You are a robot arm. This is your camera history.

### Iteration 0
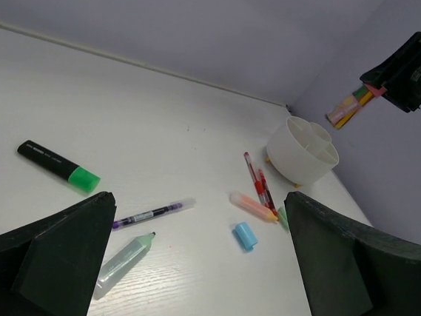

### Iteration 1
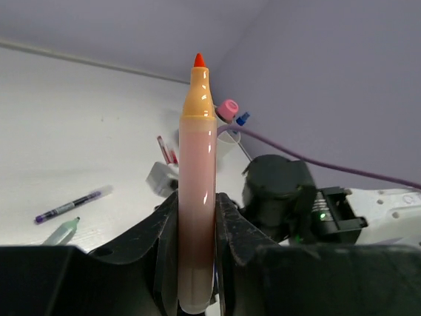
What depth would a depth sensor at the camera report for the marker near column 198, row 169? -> 11.3 cm.
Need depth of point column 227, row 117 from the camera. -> 72.6 cm.
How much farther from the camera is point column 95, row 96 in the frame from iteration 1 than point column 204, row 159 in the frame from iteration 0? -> 11.7 cm.
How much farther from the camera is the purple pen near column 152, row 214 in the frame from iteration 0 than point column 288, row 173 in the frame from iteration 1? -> 10.3 cm.
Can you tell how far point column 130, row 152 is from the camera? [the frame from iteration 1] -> 61.8 cm.
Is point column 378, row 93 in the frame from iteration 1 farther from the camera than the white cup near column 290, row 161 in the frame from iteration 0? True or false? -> True.
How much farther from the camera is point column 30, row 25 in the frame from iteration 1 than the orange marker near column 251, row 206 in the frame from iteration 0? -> 13.0 cm.
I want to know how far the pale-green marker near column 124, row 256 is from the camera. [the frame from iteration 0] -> 33.4 cm.
